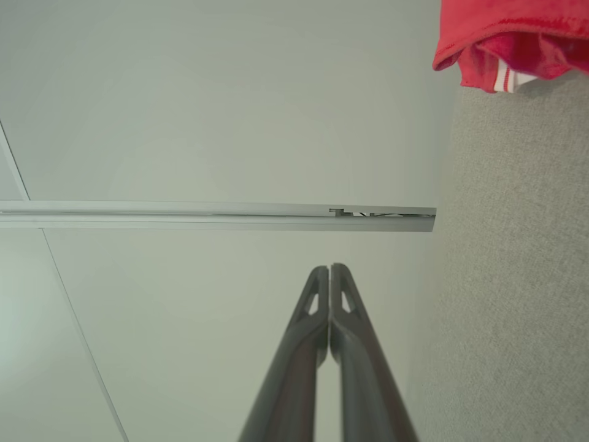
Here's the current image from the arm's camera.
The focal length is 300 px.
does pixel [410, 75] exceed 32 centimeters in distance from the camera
yes

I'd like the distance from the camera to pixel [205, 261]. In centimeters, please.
83.2 centimeters

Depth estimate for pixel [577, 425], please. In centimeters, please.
13.3 centimeters

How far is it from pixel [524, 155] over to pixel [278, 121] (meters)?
0.556 meters

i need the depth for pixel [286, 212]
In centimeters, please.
76.1 centimeters

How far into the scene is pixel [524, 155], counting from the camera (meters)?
0.198 meters

